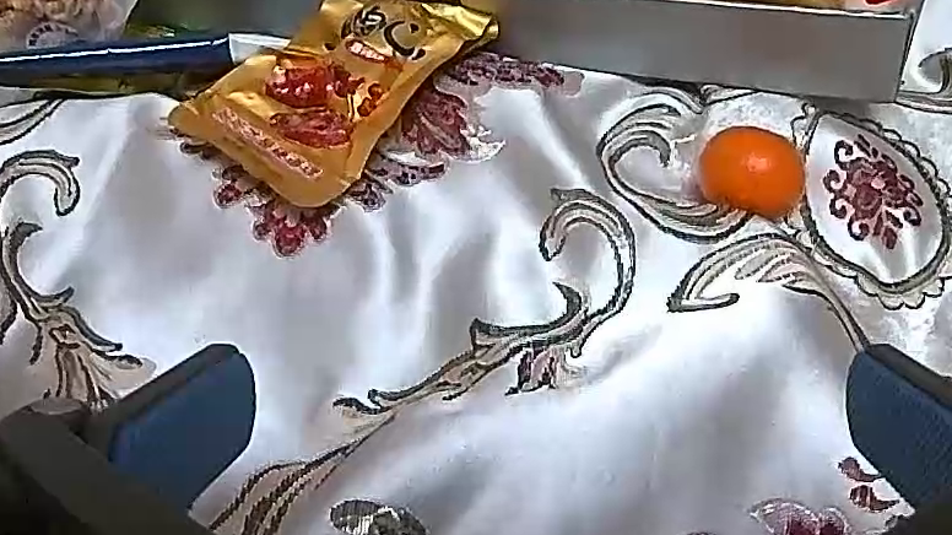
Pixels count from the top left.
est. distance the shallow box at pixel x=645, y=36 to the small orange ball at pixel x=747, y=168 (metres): 0.06
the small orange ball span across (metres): 0.03
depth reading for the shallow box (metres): 0.31
